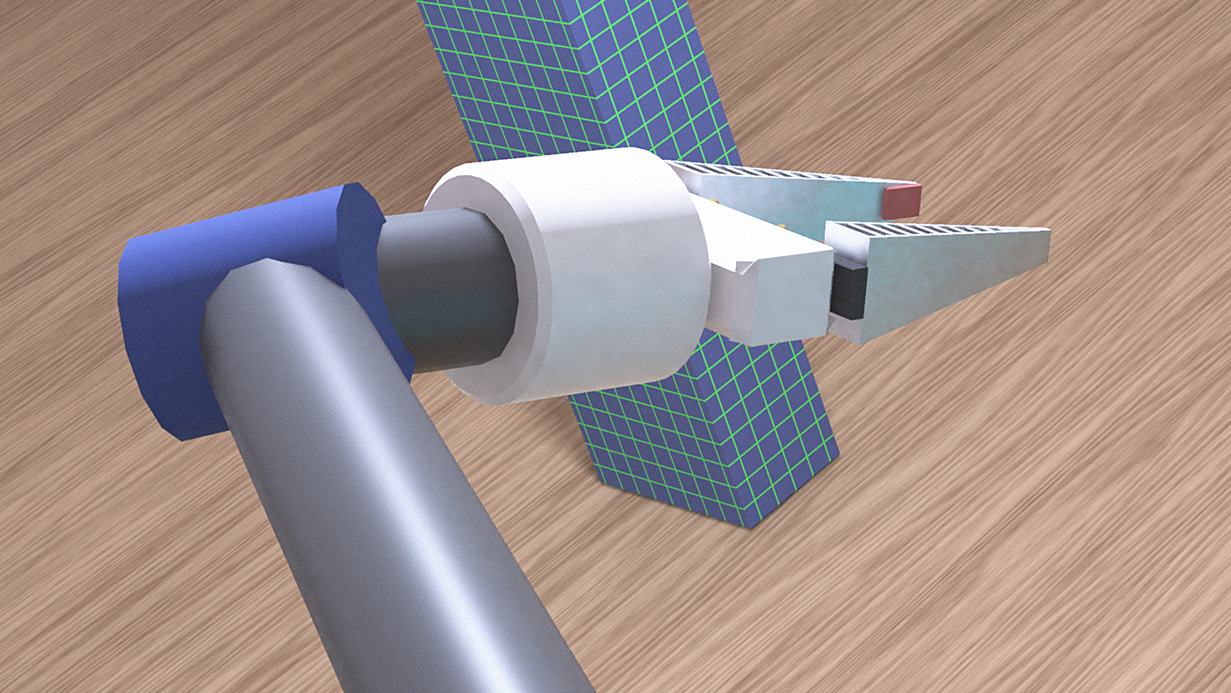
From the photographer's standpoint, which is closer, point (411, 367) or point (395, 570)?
point (395, 570)

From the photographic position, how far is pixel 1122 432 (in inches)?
97.29

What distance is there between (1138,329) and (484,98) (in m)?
0.574

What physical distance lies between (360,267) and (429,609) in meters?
0.245

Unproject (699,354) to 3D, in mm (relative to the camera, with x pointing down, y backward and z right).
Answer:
(6, -2445, 64)

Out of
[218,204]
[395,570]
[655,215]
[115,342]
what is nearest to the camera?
[395,570]

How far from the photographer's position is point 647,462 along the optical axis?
2.573m

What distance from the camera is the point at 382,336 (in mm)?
891

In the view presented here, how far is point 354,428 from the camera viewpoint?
29.60 inches

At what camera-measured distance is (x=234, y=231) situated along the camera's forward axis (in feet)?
2.906

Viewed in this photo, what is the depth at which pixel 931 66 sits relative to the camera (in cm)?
313.0

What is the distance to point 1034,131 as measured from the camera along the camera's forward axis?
2944 millimetres

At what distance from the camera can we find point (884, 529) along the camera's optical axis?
2460 mm

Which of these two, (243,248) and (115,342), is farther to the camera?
(115,342)

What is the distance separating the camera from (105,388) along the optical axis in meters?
3.102

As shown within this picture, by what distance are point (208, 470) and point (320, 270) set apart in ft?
6.713

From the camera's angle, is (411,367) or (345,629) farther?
(411,367)

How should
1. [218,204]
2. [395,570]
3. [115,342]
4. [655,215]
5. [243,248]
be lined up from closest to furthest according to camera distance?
[395,570] < [243,248] < [655,215] < [115,342] < [218,204]

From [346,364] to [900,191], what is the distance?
1.097ft

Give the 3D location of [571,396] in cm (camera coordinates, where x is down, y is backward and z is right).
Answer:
(4.1, -260.2, -3.6)

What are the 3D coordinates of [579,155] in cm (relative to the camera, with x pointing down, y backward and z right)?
(-5.8, -96.0, -1.1)

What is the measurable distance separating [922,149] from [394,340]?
2.121 metres

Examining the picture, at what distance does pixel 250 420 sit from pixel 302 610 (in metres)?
1.849
